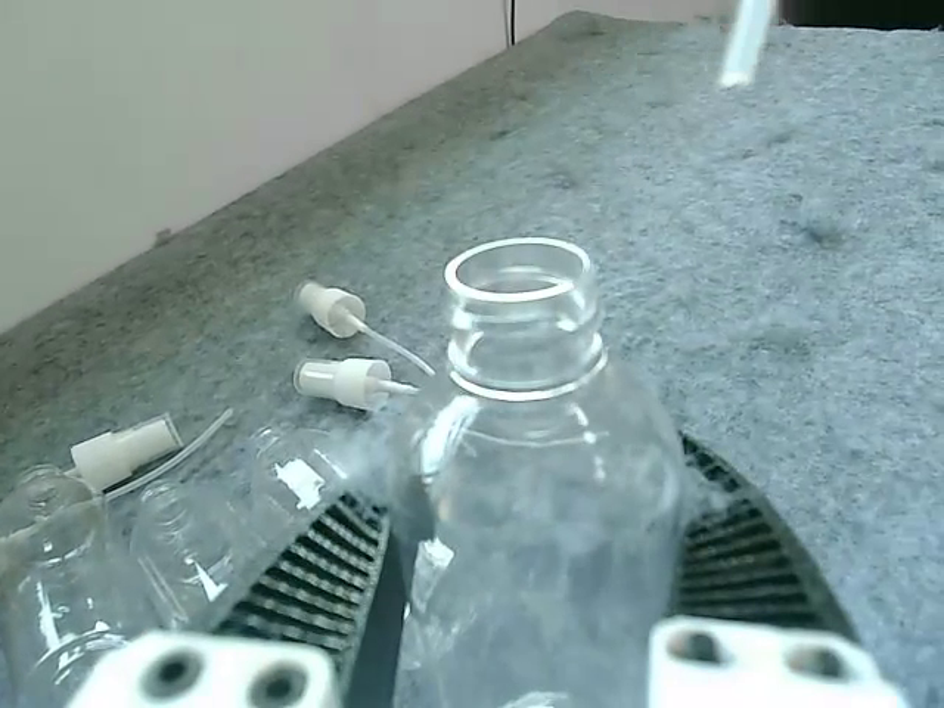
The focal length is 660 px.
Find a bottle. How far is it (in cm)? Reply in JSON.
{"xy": [539, 478], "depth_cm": 10.7}
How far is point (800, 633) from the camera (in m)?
0.08
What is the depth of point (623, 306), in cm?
32.0
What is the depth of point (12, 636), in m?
0.24
